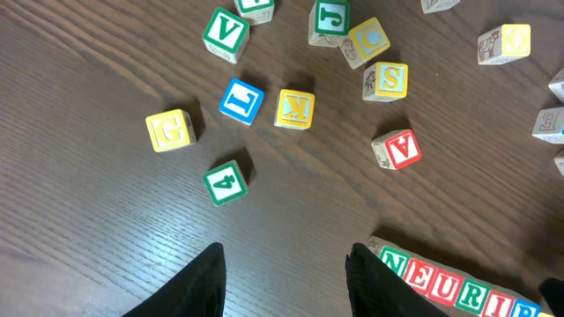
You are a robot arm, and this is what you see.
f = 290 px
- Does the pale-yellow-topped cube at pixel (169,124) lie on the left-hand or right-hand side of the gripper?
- Left.
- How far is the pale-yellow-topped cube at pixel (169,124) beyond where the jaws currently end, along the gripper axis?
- About 15.3 cm.
